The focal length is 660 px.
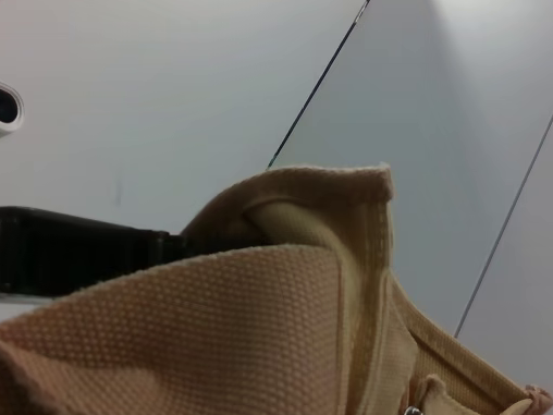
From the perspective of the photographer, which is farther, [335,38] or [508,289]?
[335,38]

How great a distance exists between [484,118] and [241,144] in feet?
1.098

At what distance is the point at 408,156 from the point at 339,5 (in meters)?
0.339

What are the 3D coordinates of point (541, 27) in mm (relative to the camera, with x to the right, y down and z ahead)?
(285, -193, 715)

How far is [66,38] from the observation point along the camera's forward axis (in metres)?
0.752

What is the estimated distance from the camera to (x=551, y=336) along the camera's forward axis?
50.7 centimetres

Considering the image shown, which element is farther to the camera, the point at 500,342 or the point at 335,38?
the point at 335,38

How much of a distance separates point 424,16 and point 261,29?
214 millimetres

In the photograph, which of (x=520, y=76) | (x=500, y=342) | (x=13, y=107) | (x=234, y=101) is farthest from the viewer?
(x=234, y=101)

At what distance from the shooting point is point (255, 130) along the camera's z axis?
0.903 m

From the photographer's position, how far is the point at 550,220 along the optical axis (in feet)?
1.867

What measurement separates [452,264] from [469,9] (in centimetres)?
36.6

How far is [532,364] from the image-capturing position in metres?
0.503

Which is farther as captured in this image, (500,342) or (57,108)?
(57,108)

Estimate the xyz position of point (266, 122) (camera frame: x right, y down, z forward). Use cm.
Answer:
(-1.4, -11.7, 91.0)

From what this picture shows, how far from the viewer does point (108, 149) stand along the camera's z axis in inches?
31.18

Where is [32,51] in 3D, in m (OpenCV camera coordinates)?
(-0.267, -0.170, 0.732)

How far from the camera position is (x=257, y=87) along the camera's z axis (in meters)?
0.898

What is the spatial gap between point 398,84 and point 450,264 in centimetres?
28.8

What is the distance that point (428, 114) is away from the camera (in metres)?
0.747

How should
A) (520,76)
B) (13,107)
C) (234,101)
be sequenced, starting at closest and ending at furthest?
(13,107) → (520,76) → (234,101)

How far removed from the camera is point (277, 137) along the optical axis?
0.923 metres

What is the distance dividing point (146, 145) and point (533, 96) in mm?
448
